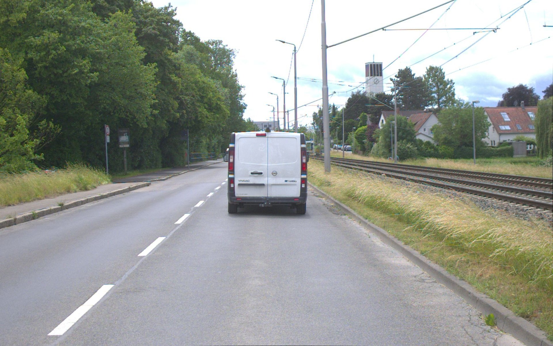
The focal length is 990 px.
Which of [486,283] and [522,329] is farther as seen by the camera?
[486,283]

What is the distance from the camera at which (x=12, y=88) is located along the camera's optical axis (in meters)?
51.3

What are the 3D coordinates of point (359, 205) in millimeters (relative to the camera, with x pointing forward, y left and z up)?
(24615, -2129, -887)

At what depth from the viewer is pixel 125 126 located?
61.5m

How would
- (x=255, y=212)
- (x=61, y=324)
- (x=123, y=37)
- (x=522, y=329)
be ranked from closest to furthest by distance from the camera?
(x=522, y=329) → (x=61, y=324) → (x=255, y=212) → (x=123, y=37)

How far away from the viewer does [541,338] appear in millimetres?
7605

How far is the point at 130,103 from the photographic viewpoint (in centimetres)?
5694

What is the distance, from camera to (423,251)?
45.3ft

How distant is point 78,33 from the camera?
51.9m

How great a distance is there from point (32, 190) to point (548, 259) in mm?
23793

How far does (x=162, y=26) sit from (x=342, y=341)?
57.3 m

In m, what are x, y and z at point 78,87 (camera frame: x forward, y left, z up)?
(51.88, 10.33, 4.30)

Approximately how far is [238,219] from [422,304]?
1173 centimetres

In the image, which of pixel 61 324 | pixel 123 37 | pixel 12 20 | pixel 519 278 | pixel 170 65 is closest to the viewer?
pixel 61 324

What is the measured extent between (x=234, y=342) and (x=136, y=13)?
58.3 m

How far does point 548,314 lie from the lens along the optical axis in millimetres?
8320

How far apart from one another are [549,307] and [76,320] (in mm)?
4141

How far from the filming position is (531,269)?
9.88 metres

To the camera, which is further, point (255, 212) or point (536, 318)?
point (255, 212)

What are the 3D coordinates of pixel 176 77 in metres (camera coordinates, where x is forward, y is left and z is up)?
(67.00, 6.62, 6.19)

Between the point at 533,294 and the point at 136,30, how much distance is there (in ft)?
156

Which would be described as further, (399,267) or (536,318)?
(399,267)

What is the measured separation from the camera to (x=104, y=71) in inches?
2009
